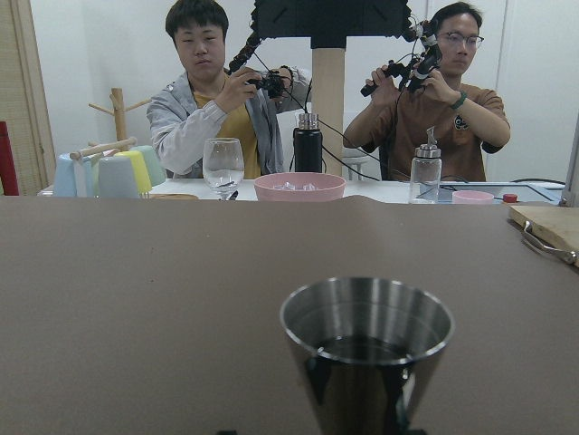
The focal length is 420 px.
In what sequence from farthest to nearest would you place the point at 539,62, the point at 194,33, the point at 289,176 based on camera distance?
the point at 539,62 > the point at 194,33 > the point at 289,176

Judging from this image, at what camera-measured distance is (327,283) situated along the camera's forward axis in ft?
0.46

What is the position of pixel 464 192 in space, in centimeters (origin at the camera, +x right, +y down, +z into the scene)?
(35.8, -5.6, 86.3)

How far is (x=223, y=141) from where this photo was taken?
2.483 feet

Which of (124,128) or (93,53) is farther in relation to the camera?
(93,53)

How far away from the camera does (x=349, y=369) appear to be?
3.97 inches

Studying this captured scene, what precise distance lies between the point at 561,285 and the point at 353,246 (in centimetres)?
21.0

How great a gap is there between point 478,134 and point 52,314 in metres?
1.44

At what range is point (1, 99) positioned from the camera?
1.65 m

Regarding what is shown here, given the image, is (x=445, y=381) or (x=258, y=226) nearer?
(x=445, y=381)

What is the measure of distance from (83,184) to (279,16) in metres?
0.72

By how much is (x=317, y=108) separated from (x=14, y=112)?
1.31 meters

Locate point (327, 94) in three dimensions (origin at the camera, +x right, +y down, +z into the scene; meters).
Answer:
(0.108, -0.364, 1.225)

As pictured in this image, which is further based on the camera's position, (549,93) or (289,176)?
(549,93)

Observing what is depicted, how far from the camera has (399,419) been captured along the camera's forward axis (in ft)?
0.37

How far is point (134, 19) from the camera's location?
241.5 centimetres

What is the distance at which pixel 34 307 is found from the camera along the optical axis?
361 millimetres

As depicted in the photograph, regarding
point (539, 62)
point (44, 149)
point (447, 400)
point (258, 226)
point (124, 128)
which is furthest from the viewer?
point (539, 62)

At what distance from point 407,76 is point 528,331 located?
3.812 feet

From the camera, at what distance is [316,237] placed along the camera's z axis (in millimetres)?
525

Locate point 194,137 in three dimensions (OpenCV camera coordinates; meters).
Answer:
(-0.297, -0.258, 1.313)

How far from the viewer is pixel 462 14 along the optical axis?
1.54 meters

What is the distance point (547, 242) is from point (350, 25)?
0.88 meters
